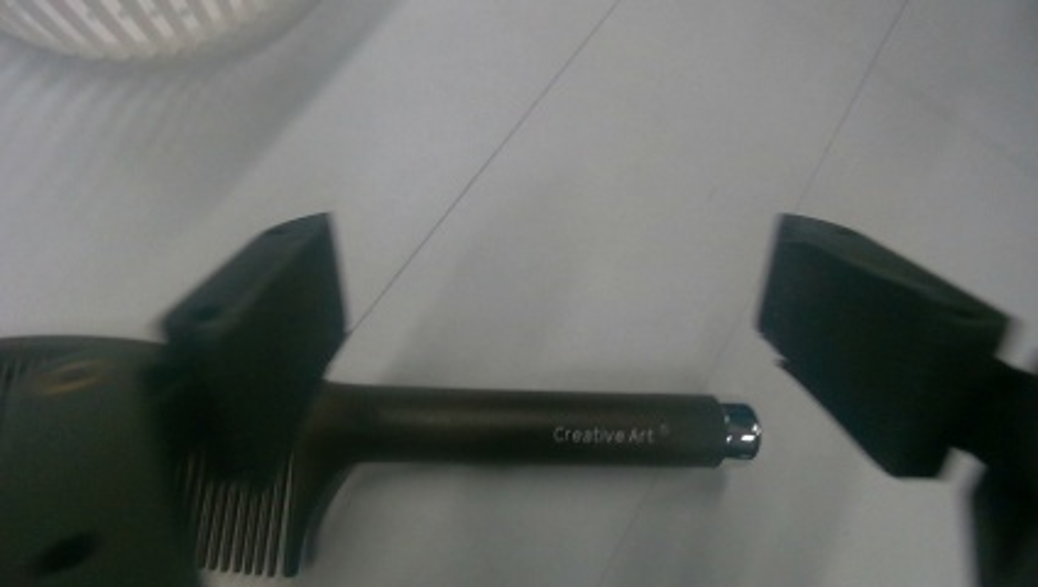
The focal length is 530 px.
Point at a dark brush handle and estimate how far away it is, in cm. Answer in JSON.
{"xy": [375, 421], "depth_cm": 12.8}
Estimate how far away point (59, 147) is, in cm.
14.8
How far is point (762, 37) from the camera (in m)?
0.197
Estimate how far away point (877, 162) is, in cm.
18.9
